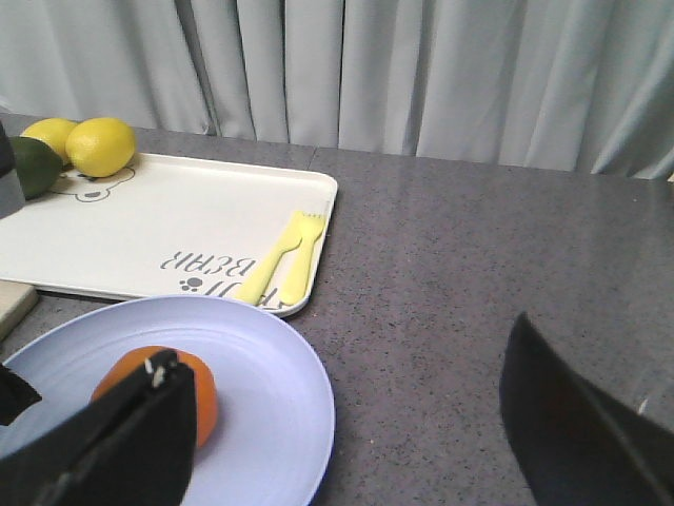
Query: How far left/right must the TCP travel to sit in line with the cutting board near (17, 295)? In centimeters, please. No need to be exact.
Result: 26 cm to the left.
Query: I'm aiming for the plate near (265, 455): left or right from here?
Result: Left.
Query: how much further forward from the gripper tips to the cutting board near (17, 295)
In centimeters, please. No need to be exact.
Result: 28 cm.
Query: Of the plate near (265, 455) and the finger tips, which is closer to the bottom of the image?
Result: The plate near (265, 455).
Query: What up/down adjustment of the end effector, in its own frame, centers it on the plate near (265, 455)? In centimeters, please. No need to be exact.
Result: 17 cm down.
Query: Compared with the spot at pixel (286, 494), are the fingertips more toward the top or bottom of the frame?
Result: Top.
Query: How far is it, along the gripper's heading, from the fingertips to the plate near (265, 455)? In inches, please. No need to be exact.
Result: 6 in.
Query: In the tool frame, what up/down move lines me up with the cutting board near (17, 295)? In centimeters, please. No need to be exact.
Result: 12 cm down.
